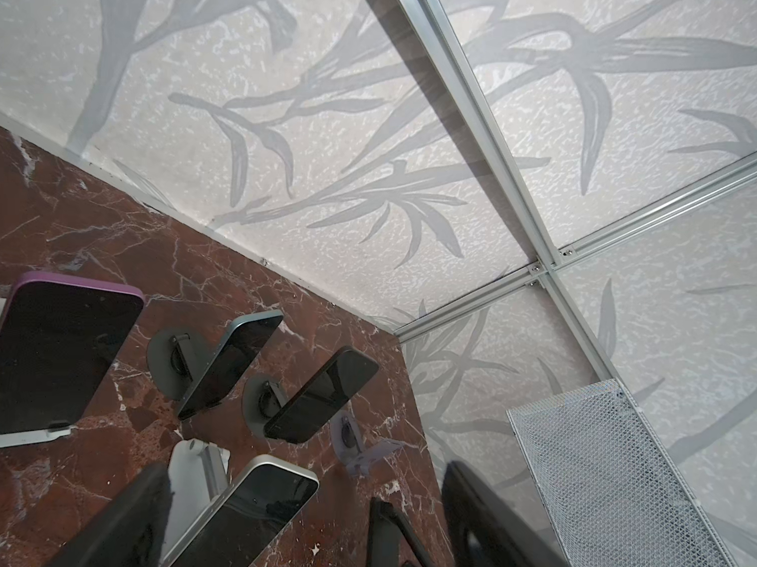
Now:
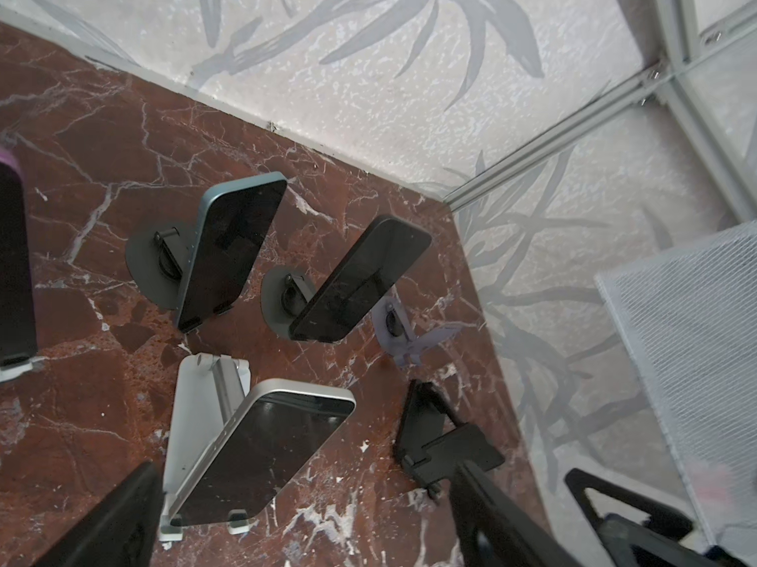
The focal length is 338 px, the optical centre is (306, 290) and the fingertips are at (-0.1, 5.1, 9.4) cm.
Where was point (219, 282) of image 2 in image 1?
[212, 381]
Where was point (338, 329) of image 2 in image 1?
[303, 434]
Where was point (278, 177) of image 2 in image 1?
[278, 314]
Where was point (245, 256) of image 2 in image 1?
[233, 362]
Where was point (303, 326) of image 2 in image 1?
[275, 427]
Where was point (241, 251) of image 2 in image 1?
[231, 358]
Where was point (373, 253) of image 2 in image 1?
[335, 374]
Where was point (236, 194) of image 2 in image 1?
[251, 322]
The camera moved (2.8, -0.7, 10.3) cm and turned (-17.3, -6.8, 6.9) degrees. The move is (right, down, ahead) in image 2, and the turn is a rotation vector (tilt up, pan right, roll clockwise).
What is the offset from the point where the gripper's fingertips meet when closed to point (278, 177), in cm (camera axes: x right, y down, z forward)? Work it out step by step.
In image 1: (278, 314)
Lens distortion: small
With the camera's turn undone = (278, 314) rotated by (17.3, 6.8, -6.9) degrees = (315, 212)
Shift in x = 315 - 278 = 37 px
Pixels from centre = 315 - 306 = 9 px
Depth = (focal length · move right - pixels from centre · move ahead) / shift = (338 · 2.8 - 9 · 10.3) / 37 = (946.4 - 92.7) / 37 = 853.7 / 37 = 23.1 cm
Right of the camera ≈ -2.0 cm
Down from the camera ≈ -7.2 cm
From the fingertips = (right, down, depth) - fingertips = (-2.0, -7.2, 23.1) - (-0.1, 5.1, 9.4) = (-1.9, -12.3, 13.7) cm
Between the fingers? no
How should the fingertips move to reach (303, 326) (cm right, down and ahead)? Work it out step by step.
In image 1: (275, 427)
Lens distortion: small
With the camera's turn undone = (275, 427) rotated by (17.3, 6.8, -6.9) degrees = (326, 318)
Shift in x = 326 - 303 = 23 px
Pixels from centre = 326 - 306 = 20 px
Depth = (focal length · move right - pixels from centre · move ahead) / shift = (338 · 2.8 - 20 · 10.3) / 23 = (946.4 - 206) / 23 = 740.4 / 23 = 32.2 cm
Right of the camera ≈ -0.3 cm
Down from the camera ≈ 3.2 cm
From the fingertips = (right, down, depth) - fingertips = (-0.3, 3.2, 32.2) - (-0.1, 5.1, 9.4) = (-0.2, -1.9, 22.8) cm
Between the fingers? no
